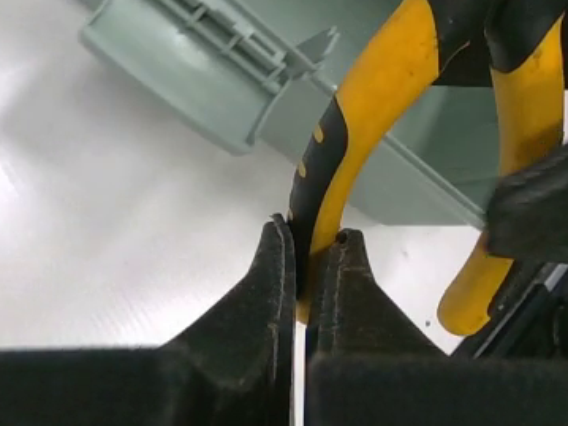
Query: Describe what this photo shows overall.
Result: Dark gripper fingers reach in from the bottom of the view and close around one of a pair of yellow and black tool handles. Behind them is a grey-green plastic container on a pale, shiny surface.
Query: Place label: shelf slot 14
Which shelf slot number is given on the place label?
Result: 14
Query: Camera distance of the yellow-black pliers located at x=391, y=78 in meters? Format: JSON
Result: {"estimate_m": 0.106}
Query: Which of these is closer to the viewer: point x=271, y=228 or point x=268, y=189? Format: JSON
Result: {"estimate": "point x=271, y=228"}
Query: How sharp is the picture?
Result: Somewhat soft and blurry
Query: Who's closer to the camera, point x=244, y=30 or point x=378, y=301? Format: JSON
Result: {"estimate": "point x=378, y=301"}
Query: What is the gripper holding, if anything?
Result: A yellow and black tool handle
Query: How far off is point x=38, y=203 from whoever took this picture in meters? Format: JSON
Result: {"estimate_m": 0.329}
